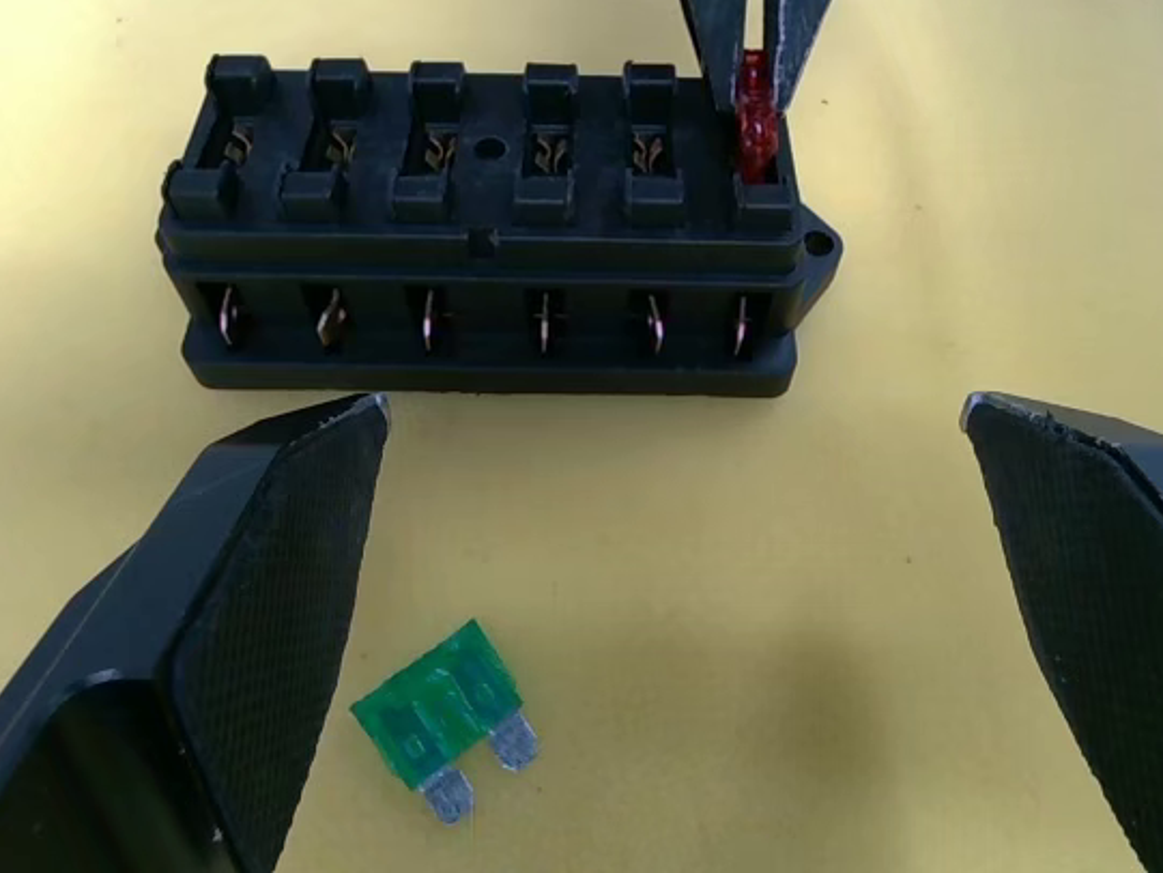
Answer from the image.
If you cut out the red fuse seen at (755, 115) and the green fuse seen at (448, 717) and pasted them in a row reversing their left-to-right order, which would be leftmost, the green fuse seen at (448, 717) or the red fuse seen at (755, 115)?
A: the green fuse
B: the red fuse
B

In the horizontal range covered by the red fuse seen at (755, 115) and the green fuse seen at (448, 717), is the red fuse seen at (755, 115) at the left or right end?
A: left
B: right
B

